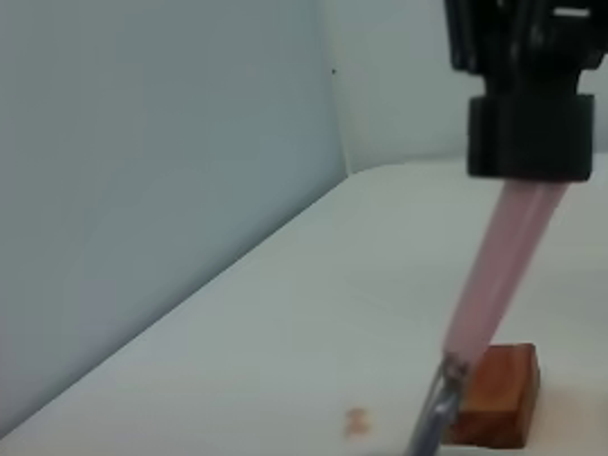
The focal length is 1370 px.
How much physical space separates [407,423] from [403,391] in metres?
0.03

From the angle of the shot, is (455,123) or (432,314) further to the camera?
(455,123)

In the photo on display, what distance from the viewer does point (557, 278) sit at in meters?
0.66

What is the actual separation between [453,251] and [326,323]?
10.2 centimetres

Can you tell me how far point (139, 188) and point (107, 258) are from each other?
0.148 feet

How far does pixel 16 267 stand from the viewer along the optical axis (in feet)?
1.98

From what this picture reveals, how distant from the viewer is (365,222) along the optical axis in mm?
801

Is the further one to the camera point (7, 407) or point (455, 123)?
point (455, 123)

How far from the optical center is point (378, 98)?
0.90 metres

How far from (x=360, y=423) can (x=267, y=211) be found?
0.948ft

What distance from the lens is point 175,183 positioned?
723mm

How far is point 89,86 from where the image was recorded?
65.5 centimetres

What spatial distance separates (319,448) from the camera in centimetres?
52.5

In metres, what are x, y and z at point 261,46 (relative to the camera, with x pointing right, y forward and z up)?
(-0.025, 0.812, 0.108)

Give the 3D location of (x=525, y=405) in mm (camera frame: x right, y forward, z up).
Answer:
(80, 507, -64)

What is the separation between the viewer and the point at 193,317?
2.287ft

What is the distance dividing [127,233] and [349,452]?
8.28 inches

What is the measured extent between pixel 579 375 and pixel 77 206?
24.4cm

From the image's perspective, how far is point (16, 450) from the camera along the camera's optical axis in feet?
1.89

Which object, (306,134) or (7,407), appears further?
(306,134)

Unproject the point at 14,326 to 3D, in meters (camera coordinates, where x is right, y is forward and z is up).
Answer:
(-0.127, 0.601, -0.043)
